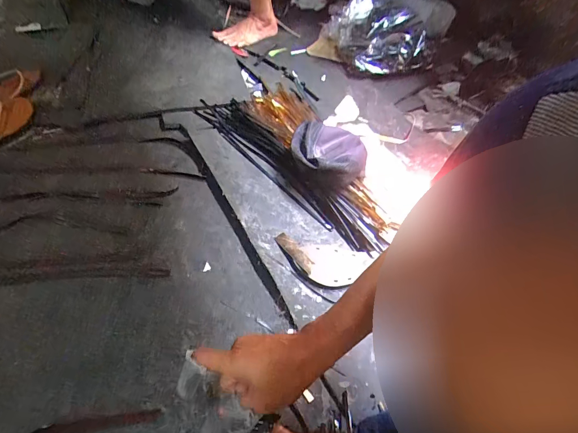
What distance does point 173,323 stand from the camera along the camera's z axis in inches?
23.38

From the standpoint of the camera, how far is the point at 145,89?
99.7 centimetres

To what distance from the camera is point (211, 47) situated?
1.045 metres

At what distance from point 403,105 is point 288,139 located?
457 mm

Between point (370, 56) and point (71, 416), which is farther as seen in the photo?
point (370, 56)

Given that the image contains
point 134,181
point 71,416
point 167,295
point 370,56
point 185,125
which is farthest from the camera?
point 370,56

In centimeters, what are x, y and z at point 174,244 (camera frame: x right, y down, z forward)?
(-23.1, 5.7, 67.6)

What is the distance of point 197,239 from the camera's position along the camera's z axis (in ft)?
2.269

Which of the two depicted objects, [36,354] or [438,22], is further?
[438,22]

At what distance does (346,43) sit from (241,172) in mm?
755

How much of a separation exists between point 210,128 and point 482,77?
935mm

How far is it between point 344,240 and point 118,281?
1.495ft

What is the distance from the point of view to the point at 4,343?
21.39 inches

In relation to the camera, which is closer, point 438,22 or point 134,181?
point 134,181

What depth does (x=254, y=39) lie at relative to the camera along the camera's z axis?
1.226 metres

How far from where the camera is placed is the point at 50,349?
54.5cm

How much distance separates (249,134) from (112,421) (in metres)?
0.653

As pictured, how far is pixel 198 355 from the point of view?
353 mm

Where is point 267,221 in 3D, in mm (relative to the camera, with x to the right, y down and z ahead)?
(-47, 12, 727)

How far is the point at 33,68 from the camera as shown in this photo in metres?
1.024

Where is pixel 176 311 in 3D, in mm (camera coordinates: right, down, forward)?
(-204, 171, 605)

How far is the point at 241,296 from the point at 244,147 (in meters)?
0.378

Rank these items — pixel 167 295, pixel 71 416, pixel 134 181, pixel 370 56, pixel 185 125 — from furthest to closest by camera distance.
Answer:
pixel 370 56, pixel 185 125, pixel 134 181, pixel 167 295, pixel 71 416
